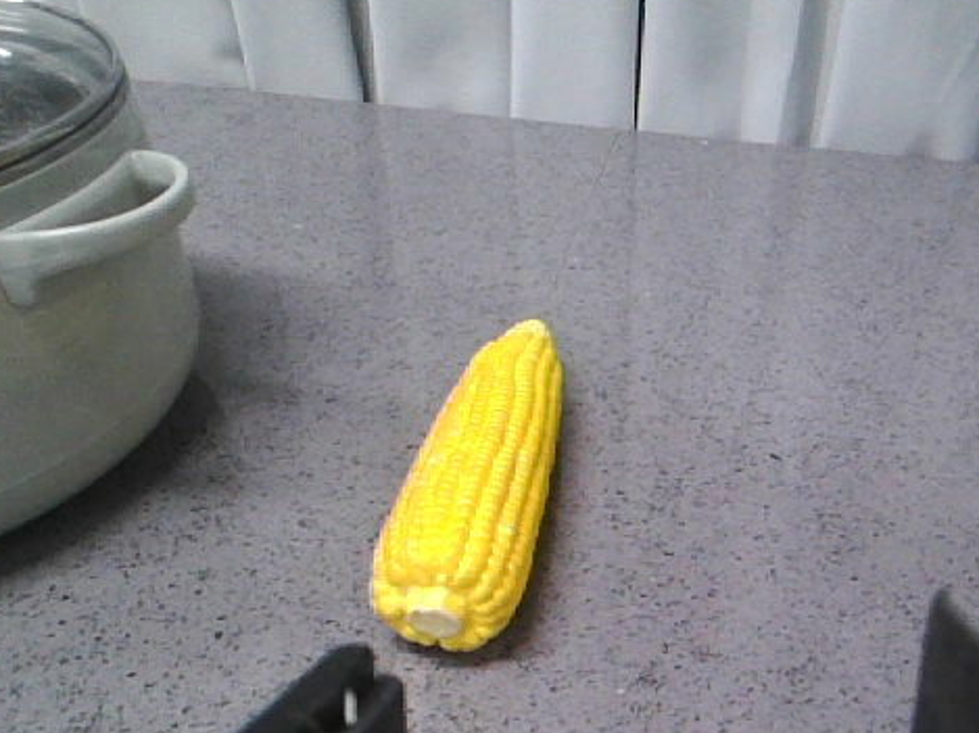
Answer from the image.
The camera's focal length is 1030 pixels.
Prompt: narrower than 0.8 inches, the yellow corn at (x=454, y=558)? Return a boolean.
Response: False

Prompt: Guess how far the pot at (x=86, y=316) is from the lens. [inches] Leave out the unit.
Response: 13.8

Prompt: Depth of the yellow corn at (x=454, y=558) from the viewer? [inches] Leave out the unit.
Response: 12.7

